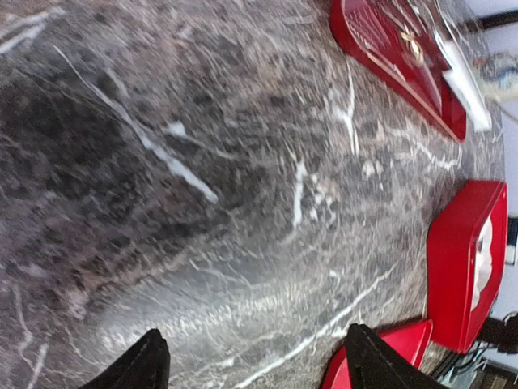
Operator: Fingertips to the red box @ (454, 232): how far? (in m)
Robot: 0.249 metres
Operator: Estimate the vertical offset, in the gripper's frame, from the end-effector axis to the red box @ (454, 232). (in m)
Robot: down: 0.042 metres
